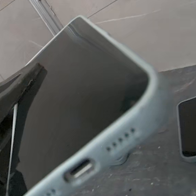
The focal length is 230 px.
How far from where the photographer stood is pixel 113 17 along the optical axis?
735 millimetres

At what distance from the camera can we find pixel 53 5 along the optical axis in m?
0.832

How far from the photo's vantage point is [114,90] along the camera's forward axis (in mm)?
102

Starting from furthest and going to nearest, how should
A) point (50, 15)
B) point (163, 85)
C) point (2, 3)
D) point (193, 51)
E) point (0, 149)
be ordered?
point (50, 15)
point (2, 3)
point (193, 51)
point (0, 149)
point (163, 85)

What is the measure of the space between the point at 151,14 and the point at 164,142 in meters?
0.328

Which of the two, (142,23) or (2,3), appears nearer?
(142,23)

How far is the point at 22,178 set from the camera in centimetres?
9.7

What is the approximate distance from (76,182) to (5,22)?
2.573 ft

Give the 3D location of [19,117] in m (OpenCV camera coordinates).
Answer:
(-0.052, 0.012, 0.145)

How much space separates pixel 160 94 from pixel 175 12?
0.603m

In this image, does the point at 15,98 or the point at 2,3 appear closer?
the point at 15,98

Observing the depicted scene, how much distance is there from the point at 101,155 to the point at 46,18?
842 mm

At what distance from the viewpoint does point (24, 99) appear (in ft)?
0.516

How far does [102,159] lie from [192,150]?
0.393 m

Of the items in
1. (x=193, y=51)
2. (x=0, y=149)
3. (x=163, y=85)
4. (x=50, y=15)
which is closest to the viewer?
(x=163, y=85)

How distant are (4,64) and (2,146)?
0.653m

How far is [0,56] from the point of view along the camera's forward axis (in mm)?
725

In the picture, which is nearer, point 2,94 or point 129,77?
point 129,77

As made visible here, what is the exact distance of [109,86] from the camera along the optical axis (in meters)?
0.107

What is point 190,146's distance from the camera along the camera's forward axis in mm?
451

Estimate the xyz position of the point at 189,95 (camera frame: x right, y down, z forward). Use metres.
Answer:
(0.179, -0.007, 0.580)

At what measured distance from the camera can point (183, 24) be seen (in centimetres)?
64.5

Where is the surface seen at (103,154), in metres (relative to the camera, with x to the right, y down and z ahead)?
(0.001, 0.017, 0.081)
